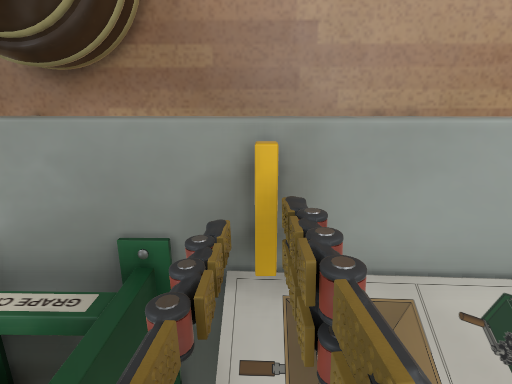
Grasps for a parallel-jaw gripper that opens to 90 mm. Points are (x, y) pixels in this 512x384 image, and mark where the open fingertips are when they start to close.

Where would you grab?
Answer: [[241, 201], [289, 202]]

